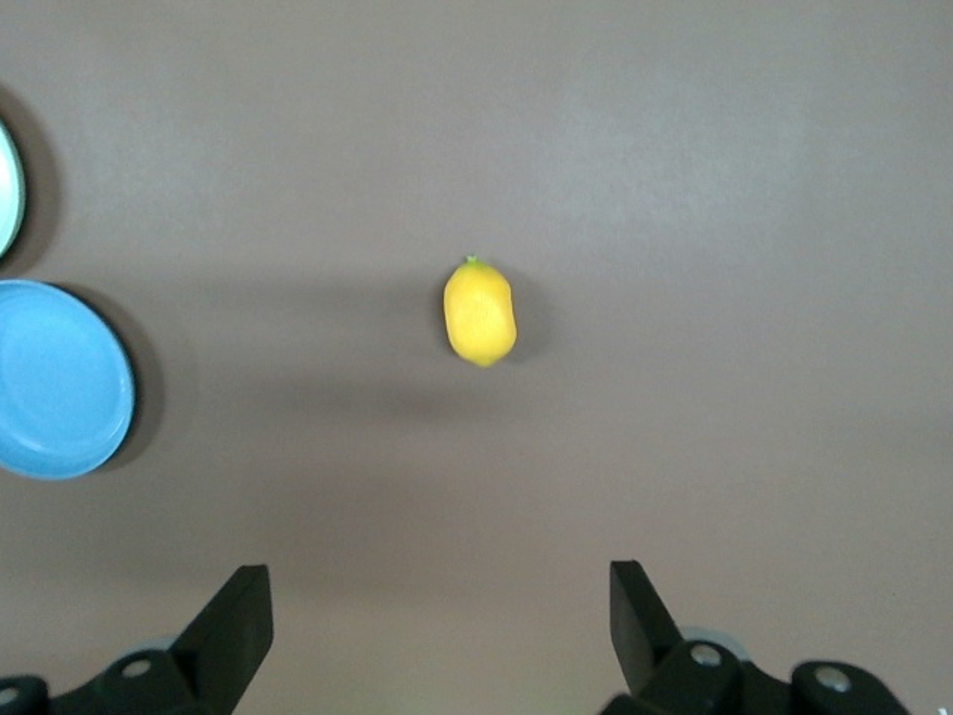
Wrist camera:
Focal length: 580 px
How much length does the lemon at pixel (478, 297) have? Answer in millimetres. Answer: 91 mm
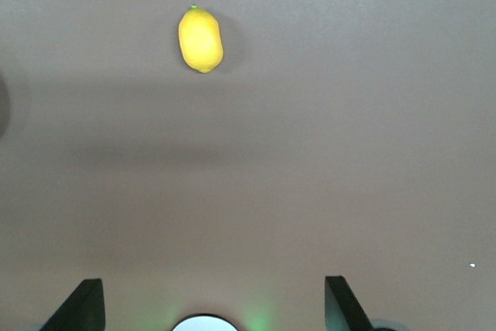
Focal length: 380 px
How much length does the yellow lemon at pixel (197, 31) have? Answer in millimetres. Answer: 92 mm
